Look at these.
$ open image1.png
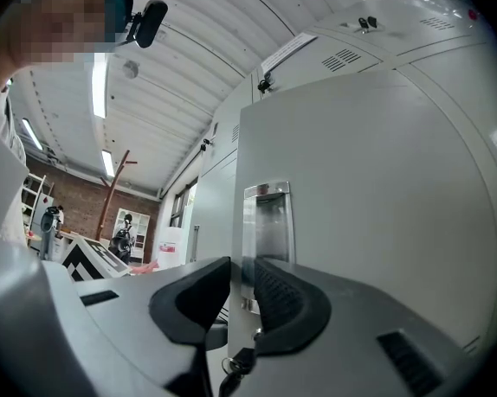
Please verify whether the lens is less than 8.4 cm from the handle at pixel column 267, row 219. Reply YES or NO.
NO
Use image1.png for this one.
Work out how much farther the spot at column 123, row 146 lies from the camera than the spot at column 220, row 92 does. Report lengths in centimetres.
61 cm
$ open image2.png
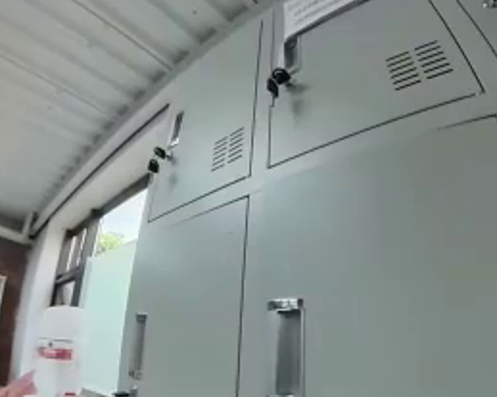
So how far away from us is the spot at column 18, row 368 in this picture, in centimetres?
263 cm
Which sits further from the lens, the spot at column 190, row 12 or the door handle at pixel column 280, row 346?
the spot at column 190, row 12
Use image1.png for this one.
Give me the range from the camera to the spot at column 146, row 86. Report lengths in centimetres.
107 cm
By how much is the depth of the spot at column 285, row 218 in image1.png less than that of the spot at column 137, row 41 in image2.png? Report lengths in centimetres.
167 cm
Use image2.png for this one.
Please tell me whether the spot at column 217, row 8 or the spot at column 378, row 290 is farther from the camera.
the spot at column 217, row 8
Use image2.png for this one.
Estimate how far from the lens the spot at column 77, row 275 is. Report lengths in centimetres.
287 cm
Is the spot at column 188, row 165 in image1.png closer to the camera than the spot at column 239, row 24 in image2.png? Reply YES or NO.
NO
